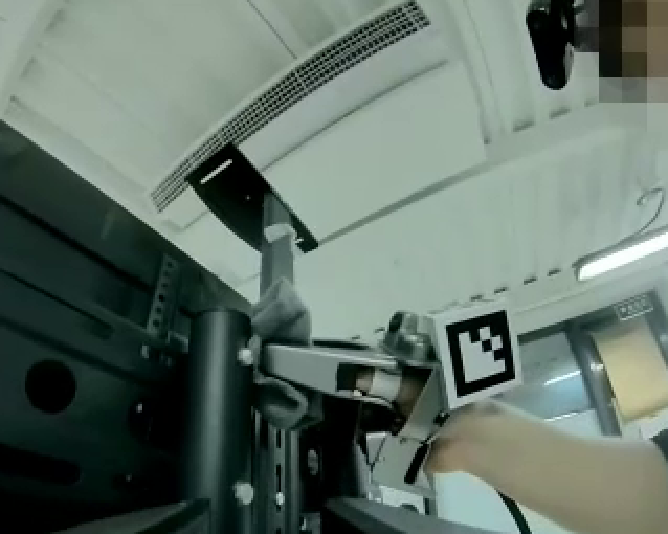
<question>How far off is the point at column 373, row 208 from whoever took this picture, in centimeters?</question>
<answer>about 163.2 centimeters</answer>
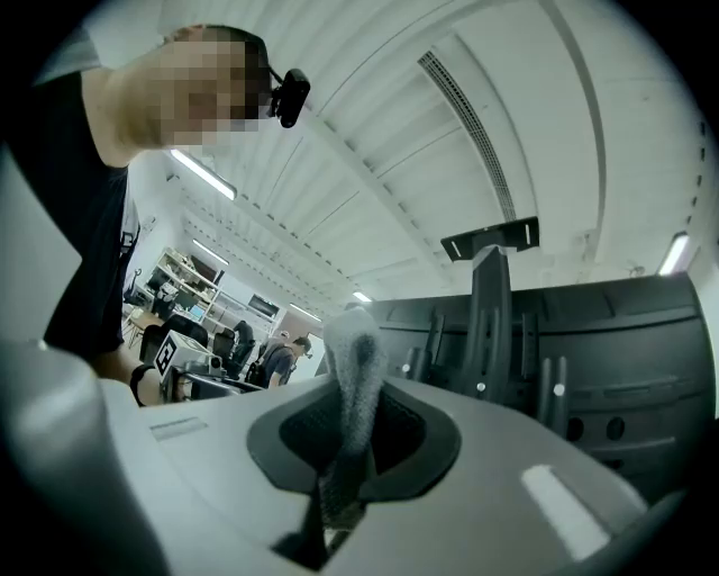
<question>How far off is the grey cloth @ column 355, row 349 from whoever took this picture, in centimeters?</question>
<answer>about 8.6 centimeters</answer>
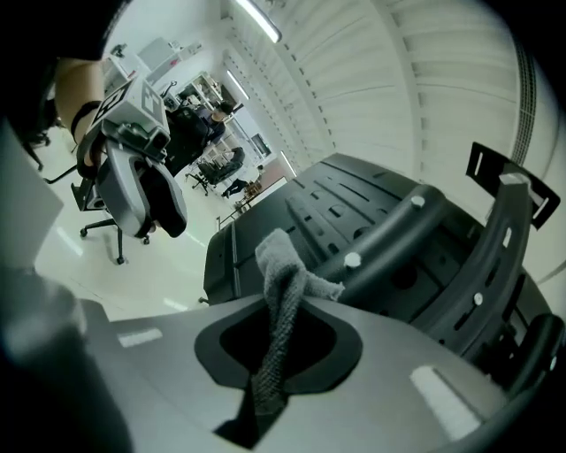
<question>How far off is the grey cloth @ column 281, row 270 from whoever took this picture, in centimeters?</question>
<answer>about 8.8 centimeters</answer>
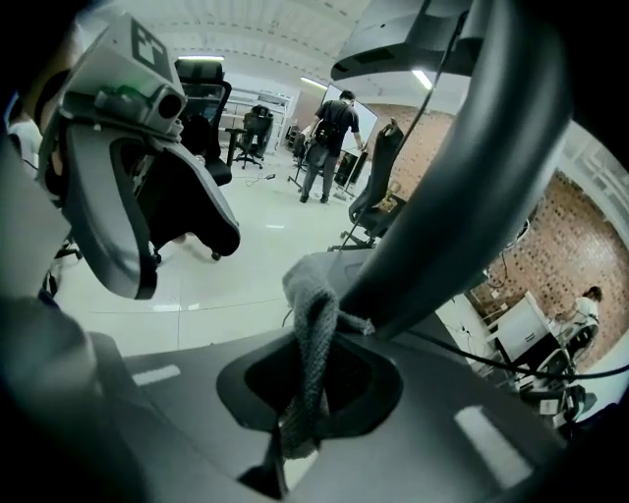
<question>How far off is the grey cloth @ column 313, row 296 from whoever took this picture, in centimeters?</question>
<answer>about 8.7 centimeters</answer>
